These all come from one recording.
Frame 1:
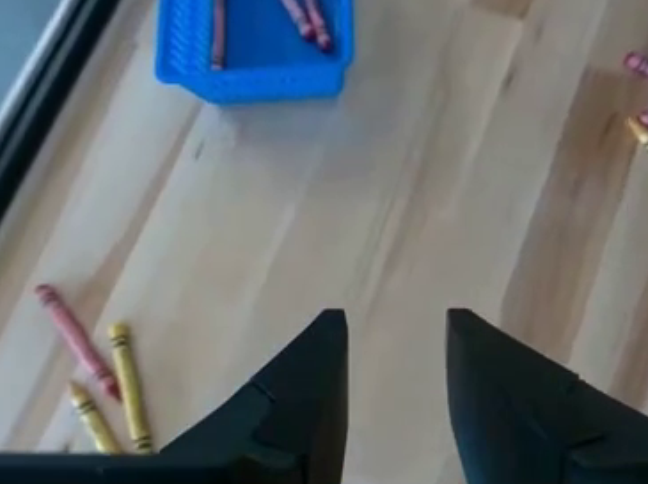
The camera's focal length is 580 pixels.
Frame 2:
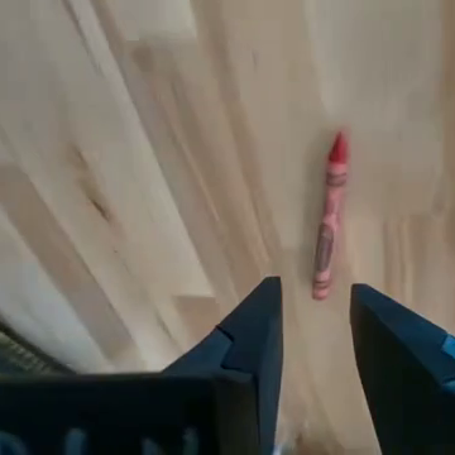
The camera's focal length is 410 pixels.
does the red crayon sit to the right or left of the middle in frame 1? left
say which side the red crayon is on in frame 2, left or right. right
